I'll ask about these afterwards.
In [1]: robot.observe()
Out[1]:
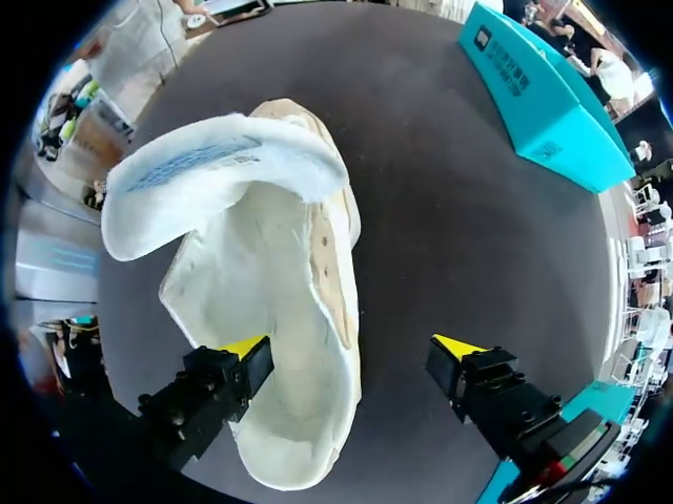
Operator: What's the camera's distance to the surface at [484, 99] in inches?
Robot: 9.4
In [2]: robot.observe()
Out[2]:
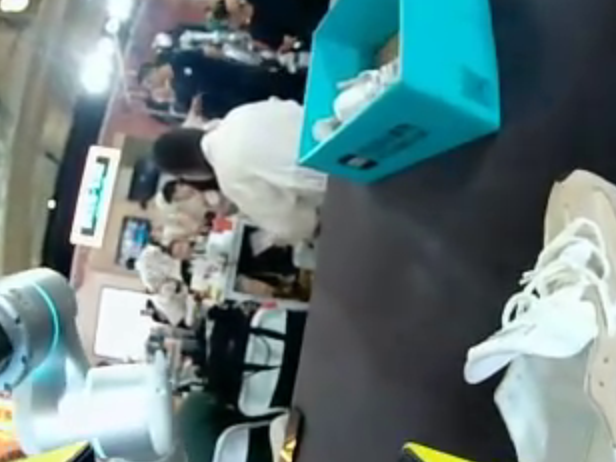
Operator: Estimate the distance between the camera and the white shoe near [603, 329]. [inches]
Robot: 7.7
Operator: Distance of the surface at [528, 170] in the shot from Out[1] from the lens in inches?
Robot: 8.8
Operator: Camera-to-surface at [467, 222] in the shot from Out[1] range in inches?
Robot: 8.1
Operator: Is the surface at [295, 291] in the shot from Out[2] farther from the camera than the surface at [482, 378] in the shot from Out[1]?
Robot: Yes.
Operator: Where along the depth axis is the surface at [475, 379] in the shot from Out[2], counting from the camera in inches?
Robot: 8.7
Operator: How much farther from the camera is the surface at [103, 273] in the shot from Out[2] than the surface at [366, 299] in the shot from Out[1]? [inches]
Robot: 207.9
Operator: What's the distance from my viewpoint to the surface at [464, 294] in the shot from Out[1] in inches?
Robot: 7.7
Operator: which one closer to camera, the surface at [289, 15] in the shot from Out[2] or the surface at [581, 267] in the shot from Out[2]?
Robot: surface at [581, 267] in the shot from Out[2]
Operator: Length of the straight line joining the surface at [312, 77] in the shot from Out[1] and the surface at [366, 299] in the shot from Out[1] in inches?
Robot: 11.7
